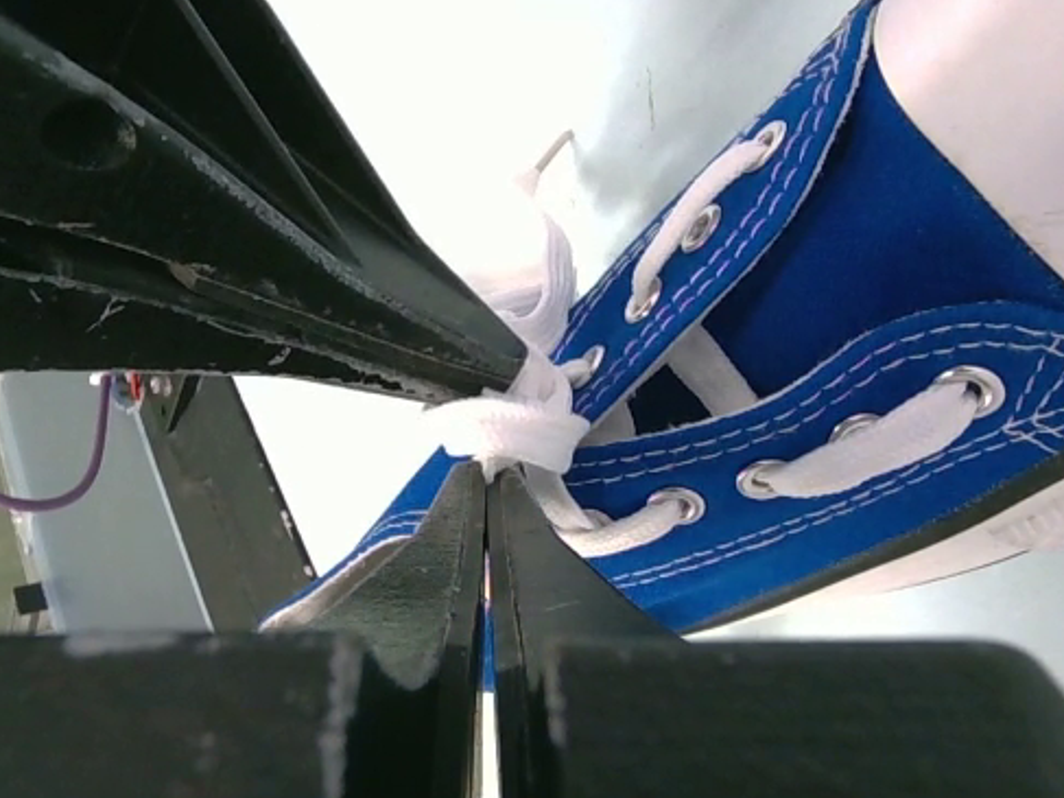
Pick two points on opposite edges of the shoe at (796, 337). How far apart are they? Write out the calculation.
Real size ≈ 8.2 cm
Edge pixels: (686, 190), (967, 566)
Apparent size = sqrt((967 - 686)^2 + (566 - 190)^2) = 469 px
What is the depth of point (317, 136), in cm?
14.3
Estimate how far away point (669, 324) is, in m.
0.143
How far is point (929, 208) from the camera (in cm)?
12.2
